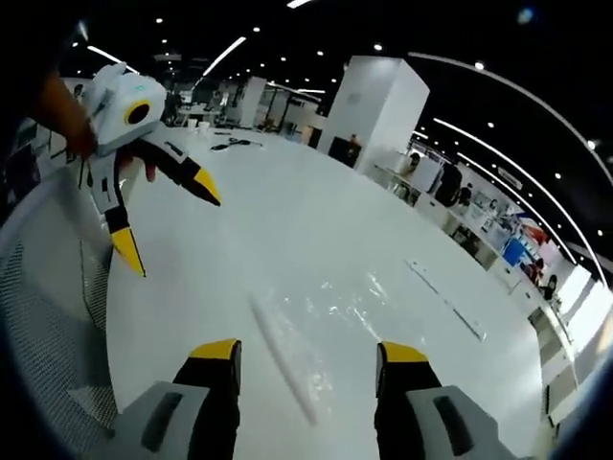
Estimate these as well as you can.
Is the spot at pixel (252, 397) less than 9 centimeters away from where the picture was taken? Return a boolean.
false
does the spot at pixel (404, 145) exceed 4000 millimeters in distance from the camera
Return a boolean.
false
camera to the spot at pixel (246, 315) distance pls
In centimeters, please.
22.3 centimeters
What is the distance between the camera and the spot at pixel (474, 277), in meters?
0.571 meters
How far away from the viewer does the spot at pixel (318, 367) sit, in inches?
7.7 inches
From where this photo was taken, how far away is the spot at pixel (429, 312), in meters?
0.330 meters
